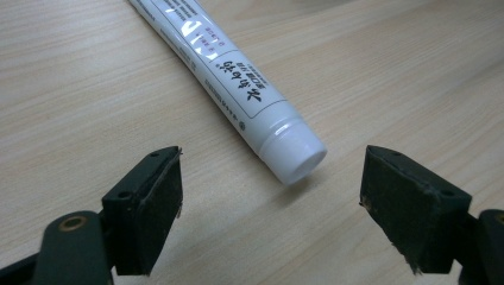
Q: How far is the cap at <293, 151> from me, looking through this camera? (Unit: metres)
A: ~0.118 metres.
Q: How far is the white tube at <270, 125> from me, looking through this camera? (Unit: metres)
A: ~0.122 metres.
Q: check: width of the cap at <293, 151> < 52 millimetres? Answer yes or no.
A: Yes.
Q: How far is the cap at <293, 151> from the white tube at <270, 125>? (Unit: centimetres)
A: ~1.6 centimetres.
